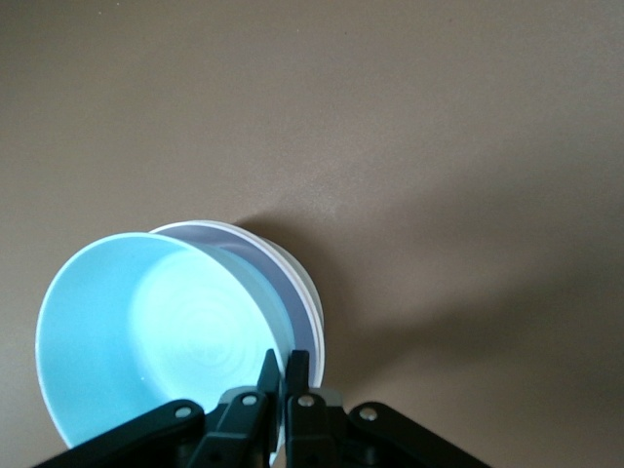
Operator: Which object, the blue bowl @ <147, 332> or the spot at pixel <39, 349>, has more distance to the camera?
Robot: the blue bowl @ <147, 332>
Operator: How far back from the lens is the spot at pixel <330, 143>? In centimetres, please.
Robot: 20.6 centimetres
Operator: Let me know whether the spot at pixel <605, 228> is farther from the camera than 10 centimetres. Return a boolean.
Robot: true
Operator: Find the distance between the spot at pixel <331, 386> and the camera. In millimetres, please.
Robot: 214 millimetres
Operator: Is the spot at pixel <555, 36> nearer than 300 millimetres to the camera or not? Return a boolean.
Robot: true
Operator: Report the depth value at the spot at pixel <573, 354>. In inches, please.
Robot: 7.1 inches
